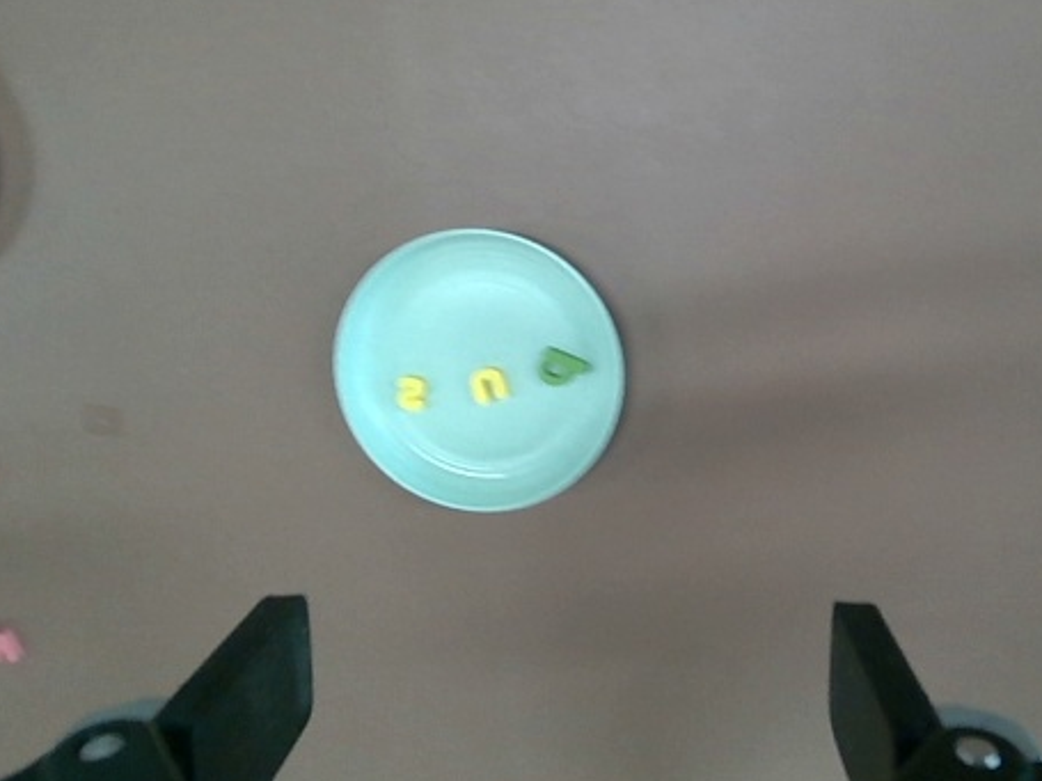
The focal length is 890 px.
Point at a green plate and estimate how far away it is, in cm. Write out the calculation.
Position in the image: (475, 301)
Opposite edges: (335, 371), (626, 371)
Span in the image = 626 - 335 = 291 px
True span ≈ 20.2 cm
Distance = focal length * true span / span in the image = 890 * 20.2 / 291 = 61.8 cm
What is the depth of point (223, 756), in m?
0.117
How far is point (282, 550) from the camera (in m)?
0.668
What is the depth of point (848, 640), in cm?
13.4
